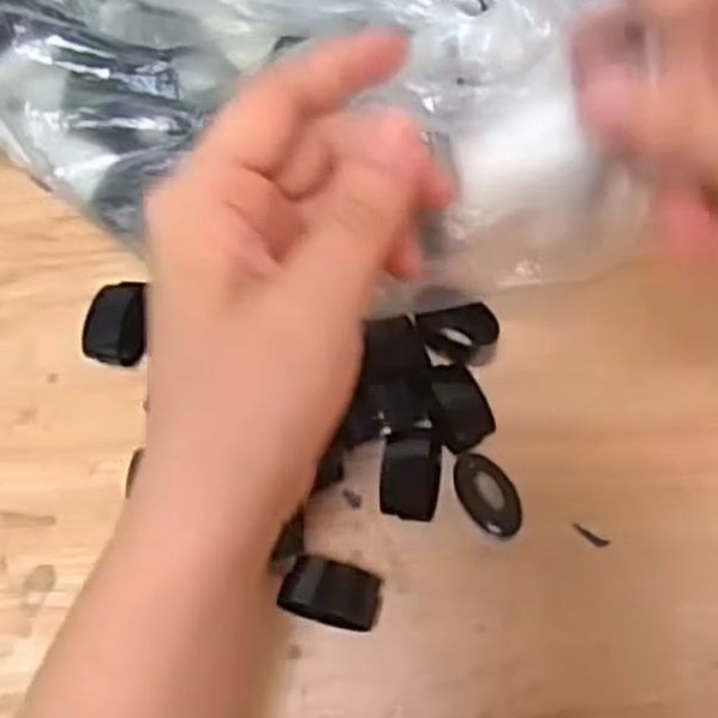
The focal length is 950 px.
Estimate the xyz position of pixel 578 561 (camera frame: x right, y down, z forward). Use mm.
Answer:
(80, 73, 339)

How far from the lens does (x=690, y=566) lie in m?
0.331

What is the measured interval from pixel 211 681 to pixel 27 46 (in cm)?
24.5

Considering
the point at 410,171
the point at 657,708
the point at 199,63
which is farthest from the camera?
the point at 199,63

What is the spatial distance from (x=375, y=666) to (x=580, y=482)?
0.324ft

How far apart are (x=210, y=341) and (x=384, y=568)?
0.154 metres

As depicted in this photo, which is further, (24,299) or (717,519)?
(24,299)

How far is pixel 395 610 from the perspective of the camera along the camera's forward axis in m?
0.340

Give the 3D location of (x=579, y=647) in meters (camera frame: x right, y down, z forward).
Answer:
(0.078, 0.101, 0.329)

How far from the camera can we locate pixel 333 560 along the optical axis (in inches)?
13.64

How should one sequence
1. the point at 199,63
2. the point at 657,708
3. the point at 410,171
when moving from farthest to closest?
1. the point at 199,63
2. the point at 657,708
3. the point at 410,171

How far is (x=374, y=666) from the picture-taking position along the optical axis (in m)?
0.334

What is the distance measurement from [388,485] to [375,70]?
0.153 m

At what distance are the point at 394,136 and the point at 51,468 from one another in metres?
0.215

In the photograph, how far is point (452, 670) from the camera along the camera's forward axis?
33.1cm

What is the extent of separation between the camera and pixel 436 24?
288 mm

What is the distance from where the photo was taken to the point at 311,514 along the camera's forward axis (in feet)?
1.156

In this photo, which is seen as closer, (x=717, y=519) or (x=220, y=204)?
(x=220, y=204)

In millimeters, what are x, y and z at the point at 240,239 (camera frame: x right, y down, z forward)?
(-28, -28, 228)

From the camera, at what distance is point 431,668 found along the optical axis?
332 millimetres

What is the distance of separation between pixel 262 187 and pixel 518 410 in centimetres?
15.9

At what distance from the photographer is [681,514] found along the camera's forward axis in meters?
0.336

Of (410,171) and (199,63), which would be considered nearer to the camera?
(410,171)
